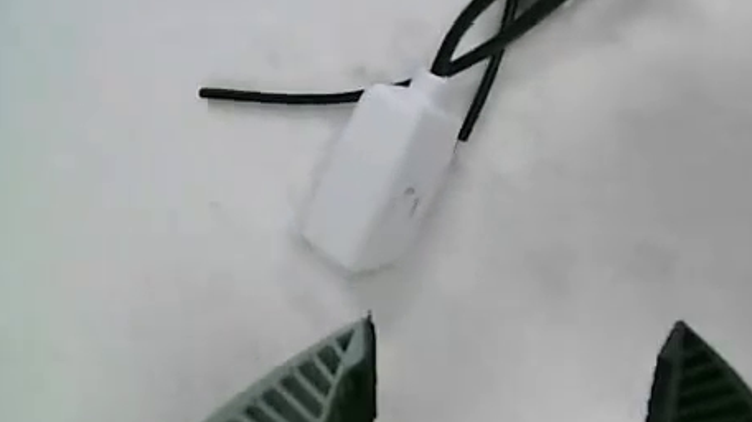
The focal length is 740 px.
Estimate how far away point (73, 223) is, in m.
0.27
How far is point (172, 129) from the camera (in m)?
0.25
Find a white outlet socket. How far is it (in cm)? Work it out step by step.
Position in the image: (383, 173)
Edges: (333, 262), (433, 75)
Span in the image = √((433 − 333)² + (262 − 75)²) = 212 px
Actual span ≈ 5.6 cm
Depth = focal length × actual span ÷ span in the image = 740 × 5.6 ÷ 212 = 19.5 cm
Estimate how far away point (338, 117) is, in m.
0.23
